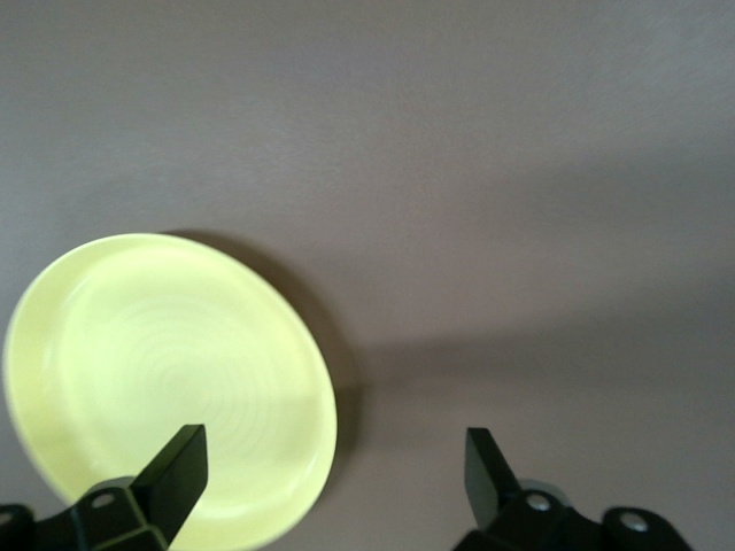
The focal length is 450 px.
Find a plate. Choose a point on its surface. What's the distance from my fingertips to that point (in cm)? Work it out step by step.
Where the fingertips would meet: pixel (341, 439), depth ≈ 16.4 cm
Plate: pixel (173, 385), depth ≈ 24.4 cm
Ahead = object depth − fingertip depth = 24.4 − 16.4 = 8.0 cm
Right of the fingertips ≈ -9.8 cm
Down from the fingertips ≈ 0.0 cm
Straight-line distance = √(ahead² + right² + down²) = √(8.0² + (-9.8)² + 0.0²) = 12.7 cm
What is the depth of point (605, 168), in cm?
19.3
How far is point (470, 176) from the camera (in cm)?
20.2
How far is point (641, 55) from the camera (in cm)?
18.1
